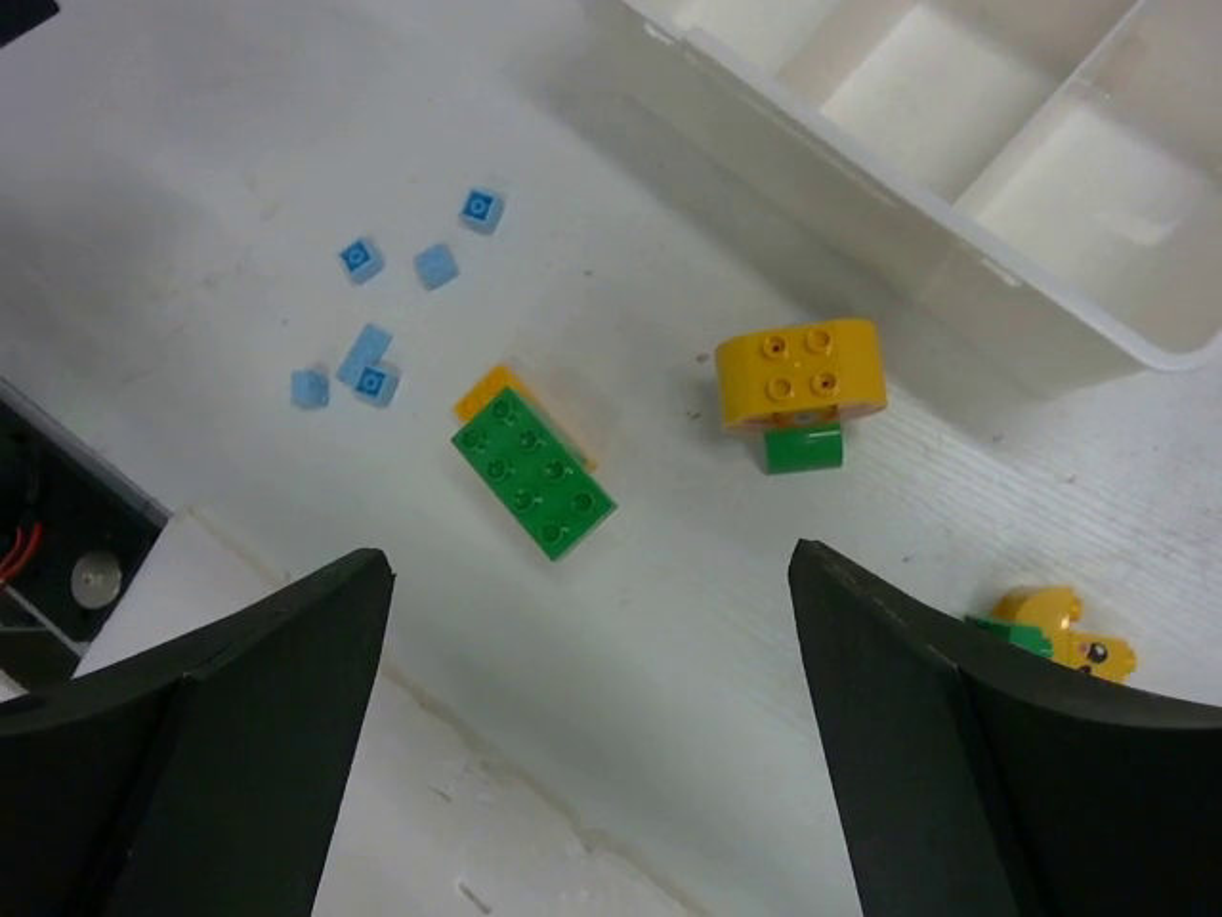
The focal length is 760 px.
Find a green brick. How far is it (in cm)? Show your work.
Position in the image: (535, 470)
Opposite edges: (481, 410), (586, 534)
Span in pixels = √((586 − 481)² + (534 − 410)²) = 162 px
Real span ≈ 6.3 cm
Distance from the camera = focal length × real span ÷ span in pixels = 760 × 6.3 ÷ 162 = 29.6 cm
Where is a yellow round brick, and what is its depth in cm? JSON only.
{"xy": [800, 369], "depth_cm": 27.7}
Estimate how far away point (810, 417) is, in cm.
29.6
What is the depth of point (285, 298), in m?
0.394
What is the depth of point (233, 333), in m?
0.397
